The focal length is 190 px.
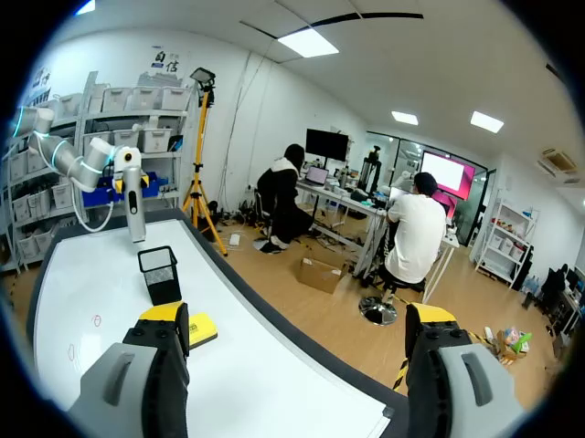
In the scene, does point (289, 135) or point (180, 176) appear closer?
point (180, 176)

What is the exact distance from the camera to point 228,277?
1.465 ft

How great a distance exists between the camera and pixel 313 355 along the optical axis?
28.8cm

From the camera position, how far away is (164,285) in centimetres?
29.6

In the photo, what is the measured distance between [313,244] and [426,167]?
1669 mm

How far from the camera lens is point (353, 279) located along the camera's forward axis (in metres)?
1.889

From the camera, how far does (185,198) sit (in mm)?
2153

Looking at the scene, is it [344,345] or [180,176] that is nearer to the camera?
[344,345]

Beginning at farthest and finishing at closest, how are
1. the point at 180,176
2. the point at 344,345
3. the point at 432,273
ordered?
the point at 432,273 > the point at 180,176 > the point at 344,345

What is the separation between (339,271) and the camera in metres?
1.523

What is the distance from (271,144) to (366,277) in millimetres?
2485

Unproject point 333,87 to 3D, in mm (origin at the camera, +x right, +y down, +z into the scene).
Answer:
(737, -2793, 3191)

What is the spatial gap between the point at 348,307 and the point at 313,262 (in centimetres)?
49.8

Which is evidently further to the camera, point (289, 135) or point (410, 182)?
point (289, 135)

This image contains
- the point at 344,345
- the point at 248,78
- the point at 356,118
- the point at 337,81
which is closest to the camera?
the point at 344,345

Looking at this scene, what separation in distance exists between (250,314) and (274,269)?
1.501 metres

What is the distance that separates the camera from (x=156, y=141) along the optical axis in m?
1.325

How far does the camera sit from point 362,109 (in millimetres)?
4094

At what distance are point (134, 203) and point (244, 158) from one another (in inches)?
103.93

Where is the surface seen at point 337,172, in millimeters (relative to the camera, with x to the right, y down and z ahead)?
(584, -726, 2679)

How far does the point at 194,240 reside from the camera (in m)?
0.565

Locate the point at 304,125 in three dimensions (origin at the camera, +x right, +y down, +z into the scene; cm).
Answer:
(14.7, -189.2, 339.3)

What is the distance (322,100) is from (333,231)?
2.790 meters
